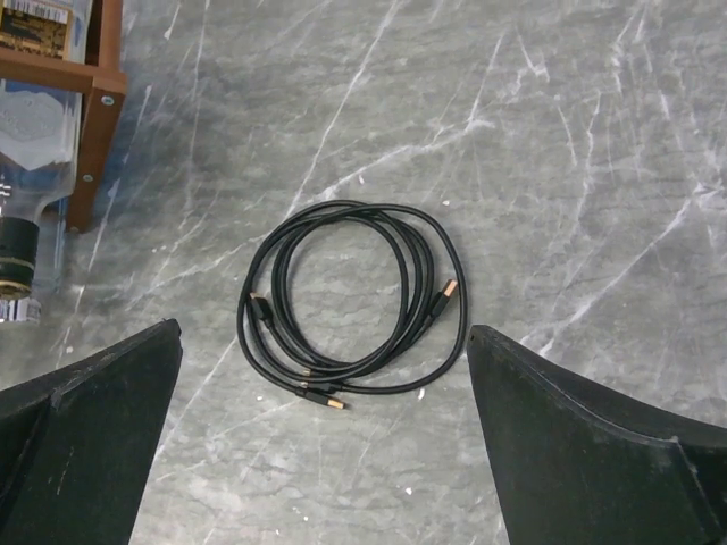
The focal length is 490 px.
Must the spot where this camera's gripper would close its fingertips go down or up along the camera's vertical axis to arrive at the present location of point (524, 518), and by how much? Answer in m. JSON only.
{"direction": "down", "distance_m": 0.033}

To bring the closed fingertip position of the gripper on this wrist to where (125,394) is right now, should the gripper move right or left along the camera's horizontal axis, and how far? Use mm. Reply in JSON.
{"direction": "left", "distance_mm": 41}

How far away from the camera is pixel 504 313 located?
1.219ft

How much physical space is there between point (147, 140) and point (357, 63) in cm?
23.0

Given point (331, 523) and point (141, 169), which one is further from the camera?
point (141, 169)

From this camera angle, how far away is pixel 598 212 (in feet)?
1.238

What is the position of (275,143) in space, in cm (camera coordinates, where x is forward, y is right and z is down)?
(46.2, -8.4, -12.2)

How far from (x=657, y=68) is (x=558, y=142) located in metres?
0.098

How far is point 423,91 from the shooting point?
44.3cm

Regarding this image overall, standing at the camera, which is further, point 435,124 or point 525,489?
point 435,124

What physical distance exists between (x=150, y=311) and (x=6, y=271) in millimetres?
155

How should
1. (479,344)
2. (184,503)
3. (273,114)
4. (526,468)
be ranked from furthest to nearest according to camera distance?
(273,114)
(184,503)
(479,344)
(526,468)

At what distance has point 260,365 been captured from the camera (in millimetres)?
389

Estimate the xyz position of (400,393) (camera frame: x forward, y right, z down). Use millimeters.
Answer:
(371, 27, 90)

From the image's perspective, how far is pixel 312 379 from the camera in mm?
375

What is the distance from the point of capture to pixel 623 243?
14.46 inches

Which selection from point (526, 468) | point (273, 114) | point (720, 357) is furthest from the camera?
point (273, 114)

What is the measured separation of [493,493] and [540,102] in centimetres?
30.6

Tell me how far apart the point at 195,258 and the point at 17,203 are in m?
0.156

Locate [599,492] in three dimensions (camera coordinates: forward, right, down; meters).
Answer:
(0.074, 0.035, 0.032)

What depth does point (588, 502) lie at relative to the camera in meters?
0.077

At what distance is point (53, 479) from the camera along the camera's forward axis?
0.268 ft

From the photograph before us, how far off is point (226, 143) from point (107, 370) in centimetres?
41.1

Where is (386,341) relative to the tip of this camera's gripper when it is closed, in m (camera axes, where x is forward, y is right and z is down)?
(0.216, 0.030, 0.033)

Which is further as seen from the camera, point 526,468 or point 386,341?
point 386,341

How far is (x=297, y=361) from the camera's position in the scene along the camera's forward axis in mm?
386

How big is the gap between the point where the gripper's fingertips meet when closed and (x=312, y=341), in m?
0.253
